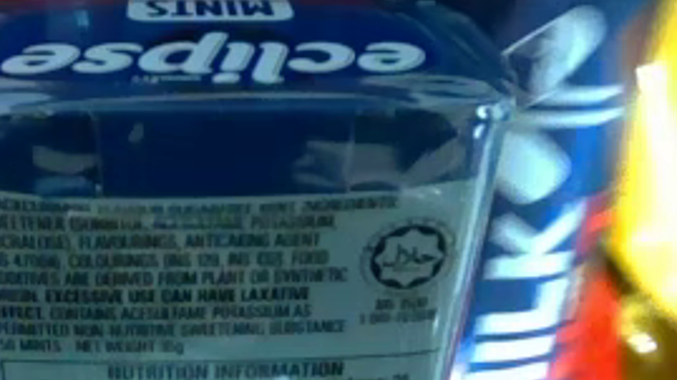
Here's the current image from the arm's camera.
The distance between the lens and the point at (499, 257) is 4 inches.
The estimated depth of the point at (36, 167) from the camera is 2 inches.
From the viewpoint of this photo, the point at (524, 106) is 4 inches away.
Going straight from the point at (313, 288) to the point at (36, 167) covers 1 inch.
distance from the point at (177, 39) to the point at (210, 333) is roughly 1 inch
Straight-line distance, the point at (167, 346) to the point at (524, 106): 2 inches.
